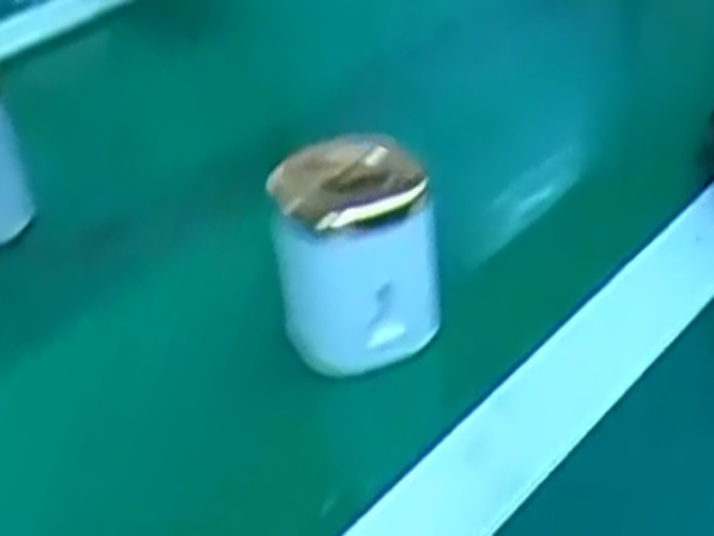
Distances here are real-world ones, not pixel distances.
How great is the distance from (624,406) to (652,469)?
0.028 meters

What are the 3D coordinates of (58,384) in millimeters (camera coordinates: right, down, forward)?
(-158, 62, 700)

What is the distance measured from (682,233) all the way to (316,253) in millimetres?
169

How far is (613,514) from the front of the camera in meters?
0.429

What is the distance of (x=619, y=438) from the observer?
1.467ft

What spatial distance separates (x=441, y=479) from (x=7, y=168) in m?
0.270

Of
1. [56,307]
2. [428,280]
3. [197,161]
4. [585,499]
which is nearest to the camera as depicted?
[585,499]

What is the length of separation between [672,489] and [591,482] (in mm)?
29

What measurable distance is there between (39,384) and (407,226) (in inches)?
11.82

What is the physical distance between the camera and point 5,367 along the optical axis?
690 millimetres

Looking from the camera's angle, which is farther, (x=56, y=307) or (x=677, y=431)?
(x=56, y=307)

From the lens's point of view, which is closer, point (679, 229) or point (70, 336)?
point (679, 229)

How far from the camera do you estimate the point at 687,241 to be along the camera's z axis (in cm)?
53.7

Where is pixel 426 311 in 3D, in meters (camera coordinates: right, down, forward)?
(0.028, 0.017, 0.507)

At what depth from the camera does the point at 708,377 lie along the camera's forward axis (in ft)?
1.534

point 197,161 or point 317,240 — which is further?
point 197,161

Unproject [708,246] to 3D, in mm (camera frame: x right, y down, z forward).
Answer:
(148, -9, 531)

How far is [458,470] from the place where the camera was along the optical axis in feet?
1.493

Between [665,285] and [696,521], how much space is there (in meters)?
0.126

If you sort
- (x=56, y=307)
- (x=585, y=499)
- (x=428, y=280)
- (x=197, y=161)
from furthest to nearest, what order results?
1. (x=197, y=161)
2. (x=56, y=307)
3. (x=428, y=280)
4. (x=585, y=499)

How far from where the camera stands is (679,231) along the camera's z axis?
0.543 m

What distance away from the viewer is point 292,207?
48.0 centimetres

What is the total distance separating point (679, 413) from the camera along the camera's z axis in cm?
45.5
